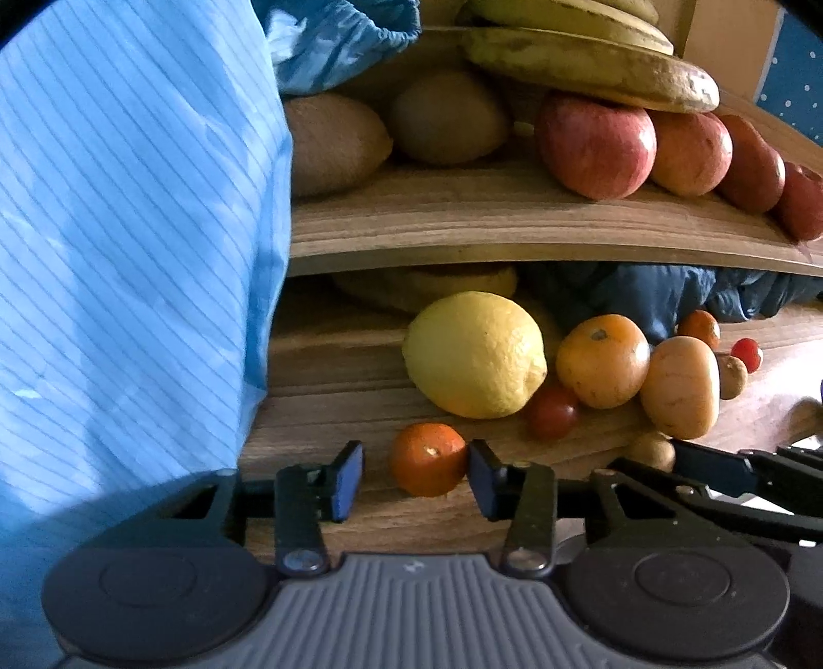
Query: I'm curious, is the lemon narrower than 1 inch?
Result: no
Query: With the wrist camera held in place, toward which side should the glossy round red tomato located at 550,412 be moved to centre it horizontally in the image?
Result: left
